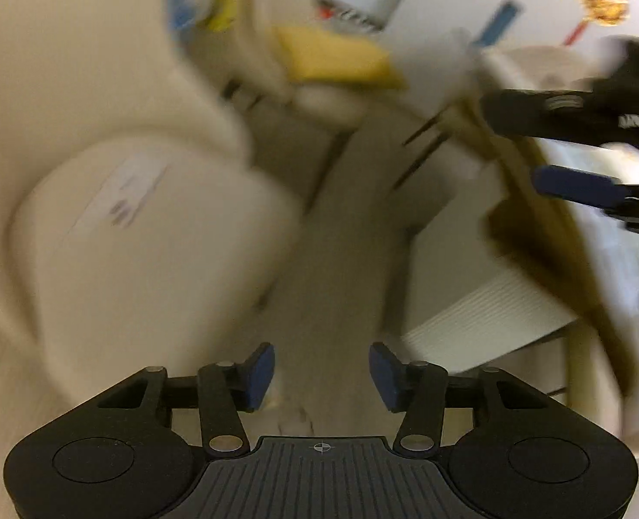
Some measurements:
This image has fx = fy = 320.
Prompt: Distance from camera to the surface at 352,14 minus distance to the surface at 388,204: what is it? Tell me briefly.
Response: Estimated 1474 millimetres.

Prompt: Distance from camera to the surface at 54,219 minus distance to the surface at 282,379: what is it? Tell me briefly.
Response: Estimated -483 millimetres.

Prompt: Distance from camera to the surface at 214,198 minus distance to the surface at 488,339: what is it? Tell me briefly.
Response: Estimated -320 millimetres.

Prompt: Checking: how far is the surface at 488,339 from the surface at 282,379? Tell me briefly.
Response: About 580 millimetres.

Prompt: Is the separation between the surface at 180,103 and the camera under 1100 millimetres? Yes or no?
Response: yes

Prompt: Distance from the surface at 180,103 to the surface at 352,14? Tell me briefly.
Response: Best guess: 3477 millimetres.

